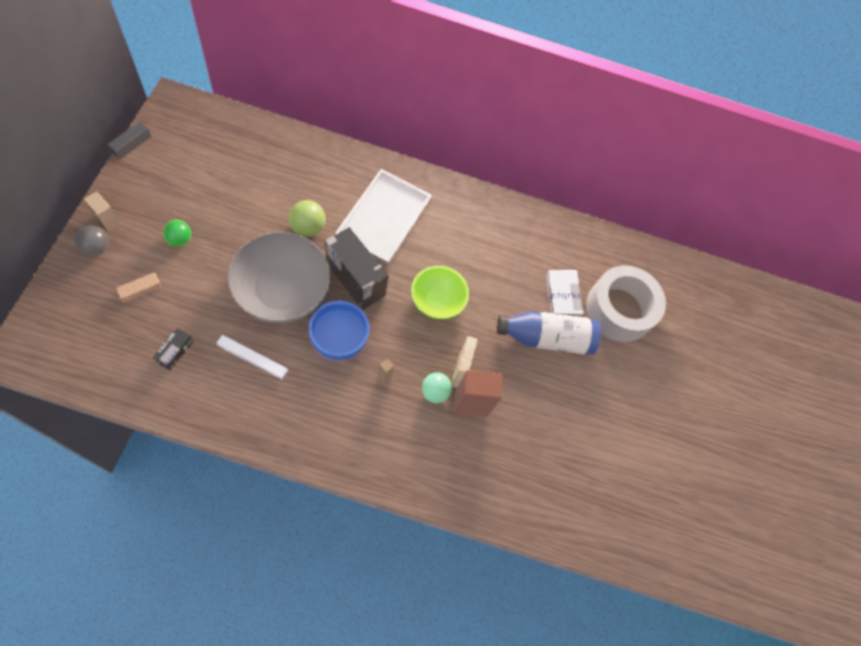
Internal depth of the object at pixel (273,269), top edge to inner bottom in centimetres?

3.8 cm.

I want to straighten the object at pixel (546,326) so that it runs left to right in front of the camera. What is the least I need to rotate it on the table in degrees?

5 degrees.

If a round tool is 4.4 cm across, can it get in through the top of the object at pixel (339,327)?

Yep.

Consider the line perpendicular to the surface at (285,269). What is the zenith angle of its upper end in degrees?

2 degrees.

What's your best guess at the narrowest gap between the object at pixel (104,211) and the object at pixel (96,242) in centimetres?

0.9 cm.

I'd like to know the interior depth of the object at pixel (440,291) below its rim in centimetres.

3.0 cm.

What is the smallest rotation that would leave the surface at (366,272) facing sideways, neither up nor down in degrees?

90 degrees.

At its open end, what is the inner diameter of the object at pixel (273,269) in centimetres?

14.6 cm.

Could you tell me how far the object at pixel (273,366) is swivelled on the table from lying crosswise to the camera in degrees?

26 degrees.

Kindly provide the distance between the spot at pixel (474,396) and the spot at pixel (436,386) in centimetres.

7.1 cm.

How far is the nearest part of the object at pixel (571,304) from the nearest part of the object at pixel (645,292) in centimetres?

1.4 cm.

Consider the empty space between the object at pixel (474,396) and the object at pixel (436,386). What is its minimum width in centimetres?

0.9 cm.

